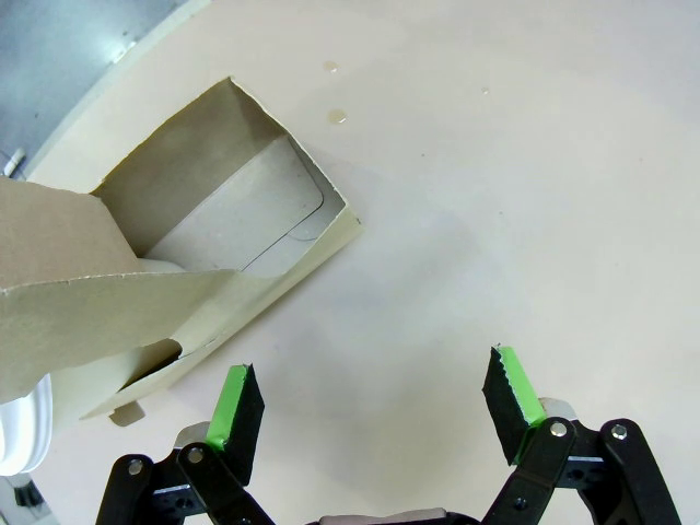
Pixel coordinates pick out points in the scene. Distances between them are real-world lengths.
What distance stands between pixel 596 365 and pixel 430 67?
0.738ft

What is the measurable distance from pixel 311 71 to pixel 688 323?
0.322 metres

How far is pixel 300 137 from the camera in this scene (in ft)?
0.822

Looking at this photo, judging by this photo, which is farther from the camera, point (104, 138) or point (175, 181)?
point (104, 138)

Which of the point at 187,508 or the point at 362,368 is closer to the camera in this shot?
the point at 187,508

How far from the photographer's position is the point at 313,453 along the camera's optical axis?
0.239 meters

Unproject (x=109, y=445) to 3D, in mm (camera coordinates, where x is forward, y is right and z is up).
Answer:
(262, -197, -146)

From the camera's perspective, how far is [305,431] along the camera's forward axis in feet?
0.788

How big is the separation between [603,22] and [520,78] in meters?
0.105

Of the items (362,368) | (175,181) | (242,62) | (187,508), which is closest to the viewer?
(187,508)

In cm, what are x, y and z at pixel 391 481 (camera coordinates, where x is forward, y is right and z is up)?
(23.1, 2.7, -13.8)

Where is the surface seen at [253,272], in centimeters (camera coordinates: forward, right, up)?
(25.1, -6.2, -0.3)

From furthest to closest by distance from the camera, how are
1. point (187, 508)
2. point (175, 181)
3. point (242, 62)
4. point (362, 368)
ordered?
point (242, 62) > point (362, 368) > point (175, 181) > point (187, 508)

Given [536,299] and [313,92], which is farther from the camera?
[313,92]

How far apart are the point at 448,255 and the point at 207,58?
232 mm

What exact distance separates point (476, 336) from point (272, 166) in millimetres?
168

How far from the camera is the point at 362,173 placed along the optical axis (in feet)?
0.798

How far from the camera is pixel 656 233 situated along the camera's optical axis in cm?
21.2

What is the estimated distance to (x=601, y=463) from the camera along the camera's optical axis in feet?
0.254

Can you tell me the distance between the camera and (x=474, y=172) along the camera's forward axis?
0.766 feet

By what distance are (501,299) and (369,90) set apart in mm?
159

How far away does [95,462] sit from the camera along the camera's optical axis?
264 mm

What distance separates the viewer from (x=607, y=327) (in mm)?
216
